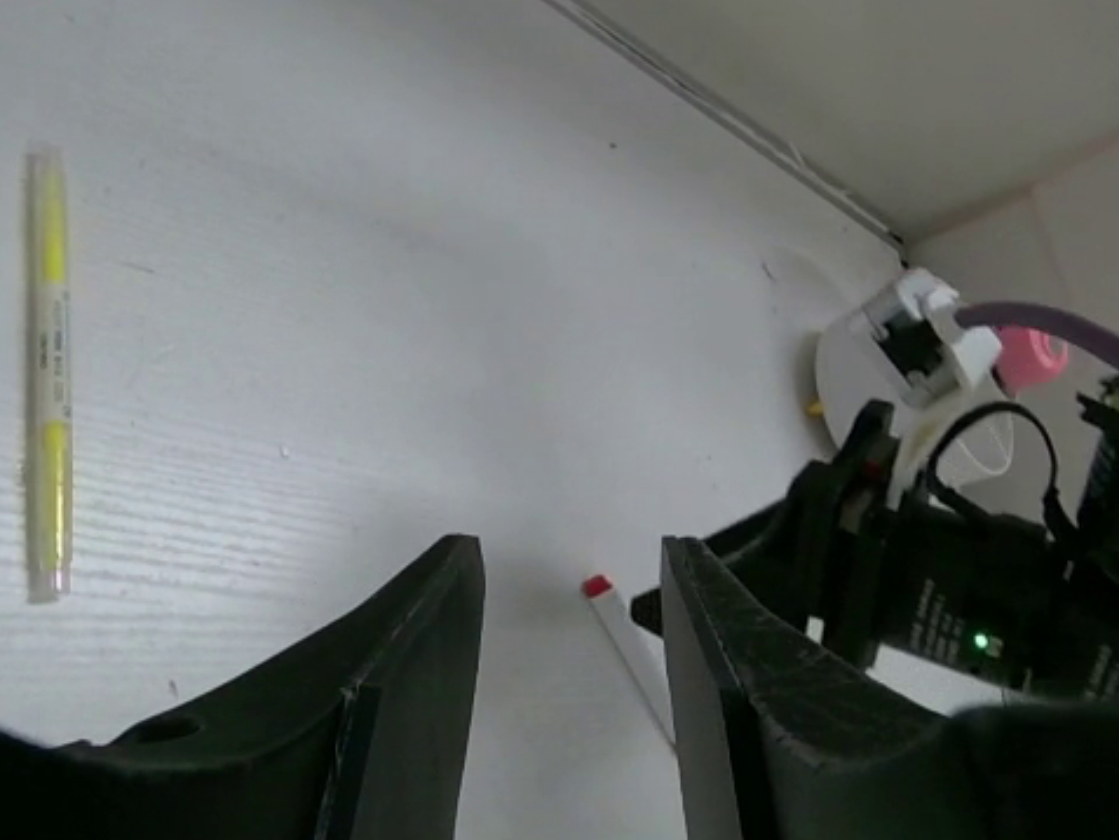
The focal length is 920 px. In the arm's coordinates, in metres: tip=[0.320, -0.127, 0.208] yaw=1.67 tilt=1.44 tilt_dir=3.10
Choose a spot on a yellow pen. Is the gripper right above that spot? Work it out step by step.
Yellow pen: pixel (48, 181)
Going straight down, the gripper lands at: (115, 729)
Gap right in the image ≈ -0.064 m
Gap up in the image ≈ 0.171 m
Image right, in the arm's axes = (cos(yaw), sin(yaw)) = (cos(1.67), sin(1.67)) = (-0.099, 0.995)
Image up, in the arm's axes = (-sin(yaw), cos(yaw)) = (-0.995, -0.099)
Move = gap right * image right + gap up * image up = -0.064 * (-0.099, 0.995) + 0.171 * (-0.995, -0.099) = (-0.164, -0.081) m
Target = tip + move = (0.320, -0.127) + (-0.164, -0.081) = (0.156, -0.208) m
Length of the move = sqrt((-0.164)^2 + (-0.081)^2) = 0.183 m
Lined up (within 0.02 m)? 0.183 >= 0.02, so no
